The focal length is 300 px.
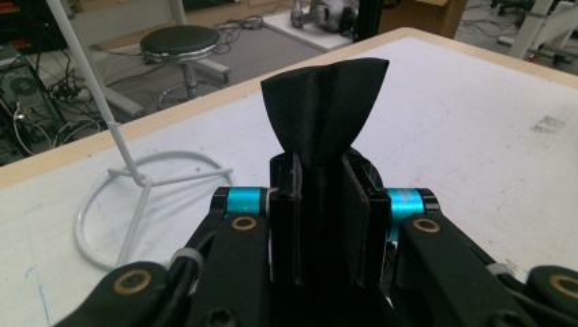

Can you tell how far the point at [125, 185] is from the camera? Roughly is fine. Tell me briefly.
285 millimetres, roughly.

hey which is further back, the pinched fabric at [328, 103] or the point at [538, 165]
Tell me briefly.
The point at [538, 165] is the more distant one.

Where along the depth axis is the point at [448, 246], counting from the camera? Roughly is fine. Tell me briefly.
Its depth is about 63 millimetres.

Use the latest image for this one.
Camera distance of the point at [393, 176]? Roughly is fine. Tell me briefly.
297 millimetres or so.

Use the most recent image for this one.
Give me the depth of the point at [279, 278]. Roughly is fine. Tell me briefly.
Looks like 83 millimetres.

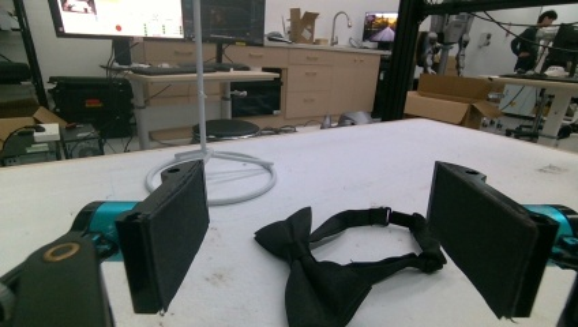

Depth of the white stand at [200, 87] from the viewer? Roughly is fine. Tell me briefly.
Roughly 296 millimetres from the viewpoint.

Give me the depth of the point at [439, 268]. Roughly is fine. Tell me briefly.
Depth: 195 millimetres.

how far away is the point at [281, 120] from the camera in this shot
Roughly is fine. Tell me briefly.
That's 3078 millimetres.

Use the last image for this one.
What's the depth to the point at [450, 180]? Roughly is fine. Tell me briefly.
Depth: 90 millimetres.

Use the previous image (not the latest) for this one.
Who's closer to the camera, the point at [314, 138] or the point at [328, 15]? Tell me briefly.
The point at [314, 138] is closest.

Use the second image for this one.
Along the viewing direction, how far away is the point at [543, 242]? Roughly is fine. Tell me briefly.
Somewhere near 62 millimetres.

